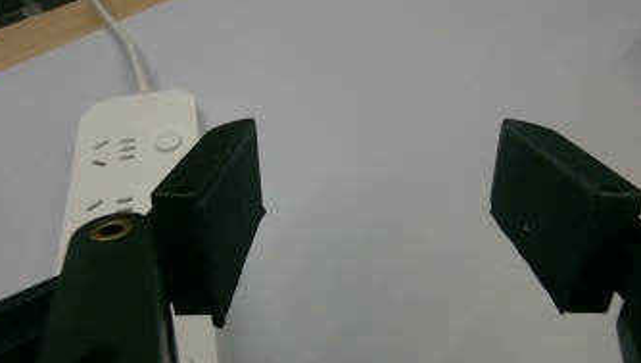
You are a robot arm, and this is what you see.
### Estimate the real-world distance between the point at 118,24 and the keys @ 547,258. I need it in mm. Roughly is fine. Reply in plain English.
I don't see any keys in this image.

### Hey, which is nearer the camera, the point at 354,116 or the power strip? Reply in plain English.
It's the power strip.

